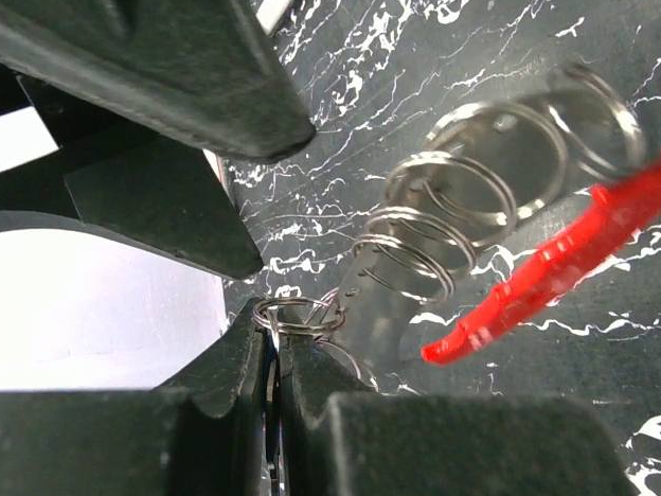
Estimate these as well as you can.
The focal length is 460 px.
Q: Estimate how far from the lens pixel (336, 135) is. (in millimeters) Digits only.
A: 469
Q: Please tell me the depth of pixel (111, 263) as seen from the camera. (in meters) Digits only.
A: 0.669
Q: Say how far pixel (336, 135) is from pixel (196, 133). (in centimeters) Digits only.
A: 40.2
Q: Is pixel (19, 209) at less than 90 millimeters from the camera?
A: No
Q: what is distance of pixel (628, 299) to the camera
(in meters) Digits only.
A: 0.267
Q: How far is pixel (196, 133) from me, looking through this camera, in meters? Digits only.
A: 0.079
